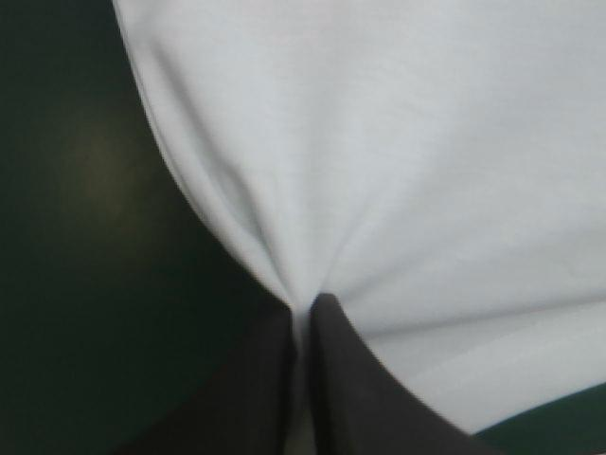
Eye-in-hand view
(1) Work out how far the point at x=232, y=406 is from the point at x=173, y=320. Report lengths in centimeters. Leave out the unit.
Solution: 14.1
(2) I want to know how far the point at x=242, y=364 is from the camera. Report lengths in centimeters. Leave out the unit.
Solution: 8.3
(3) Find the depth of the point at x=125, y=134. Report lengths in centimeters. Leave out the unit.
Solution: 18.6
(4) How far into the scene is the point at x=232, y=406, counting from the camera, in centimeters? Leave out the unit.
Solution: 7.0
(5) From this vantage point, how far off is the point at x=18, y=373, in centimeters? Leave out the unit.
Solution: 20.8
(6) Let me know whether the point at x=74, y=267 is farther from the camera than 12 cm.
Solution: yes
